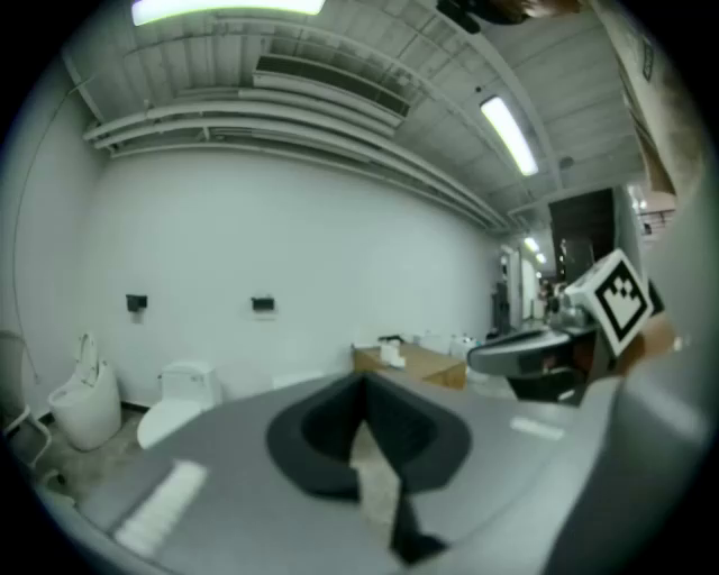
Distance of point [394, 348] from the lens?
=> roughly 1.25 metres
What distance separates point [399, 395] from the camera?
=> roughly 0.07 metres
How much distance separates the camera from point [310, 256]?
=> roughly 1.43 metres
Depth reading at point [281, 163]?
=> roughly 1.31 metres
How far from the camera would you say point [433, 237] is?
=> roughly 2.18 metres
Tell me: point [473, 379] or point [218, 275], which is nearer the camera?
=> point [218, 275]
